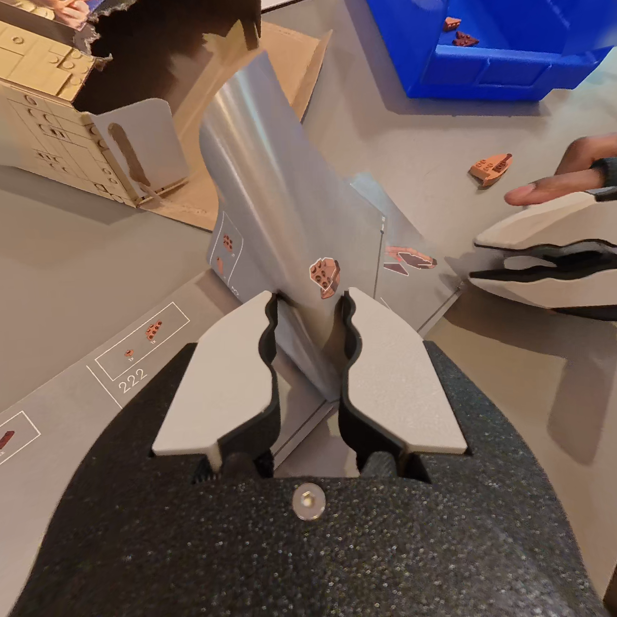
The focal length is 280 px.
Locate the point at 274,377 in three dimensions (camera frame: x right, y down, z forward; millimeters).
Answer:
(-10, 20, 80)

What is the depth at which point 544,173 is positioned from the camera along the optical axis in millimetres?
299

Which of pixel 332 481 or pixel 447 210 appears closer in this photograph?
pixel 332 481

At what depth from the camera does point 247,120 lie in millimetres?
113

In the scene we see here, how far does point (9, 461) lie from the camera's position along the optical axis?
146 millimetres

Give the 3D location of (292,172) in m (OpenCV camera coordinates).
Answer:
(-0.007, -0.062, 0.127)

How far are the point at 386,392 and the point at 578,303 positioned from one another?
189 millimetres

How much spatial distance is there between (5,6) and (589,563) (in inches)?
18.62

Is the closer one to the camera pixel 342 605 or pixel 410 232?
pixel 342 605

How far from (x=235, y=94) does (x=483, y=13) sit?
0.511 meters

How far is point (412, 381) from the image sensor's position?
0.078 metres

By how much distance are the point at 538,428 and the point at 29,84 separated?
1.219 ft

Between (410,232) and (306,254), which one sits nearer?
(306,254)

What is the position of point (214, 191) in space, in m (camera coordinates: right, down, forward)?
(-0.075, -0.093, 0.223)

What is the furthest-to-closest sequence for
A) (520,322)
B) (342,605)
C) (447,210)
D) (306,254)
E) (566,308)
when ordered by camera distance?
(447,210)
(520,322)
(566,308)
(306,254)
(342,605)

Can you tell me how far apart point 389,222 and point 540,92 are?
0.936 feet

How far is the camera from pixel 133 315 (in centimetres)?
18.4

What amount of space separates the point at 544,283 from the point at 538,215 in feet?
0.152

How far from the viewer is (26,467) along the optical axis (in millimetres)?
147

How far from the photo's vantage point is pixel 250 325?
10.1 centimetres

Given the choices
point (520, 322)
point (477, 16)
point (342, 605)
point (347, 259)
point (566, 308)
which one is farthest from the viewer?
point (477, 16)

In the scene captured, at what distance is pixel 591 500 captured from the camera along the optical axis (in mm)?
189

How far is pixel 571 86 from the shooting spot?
12.48 inches
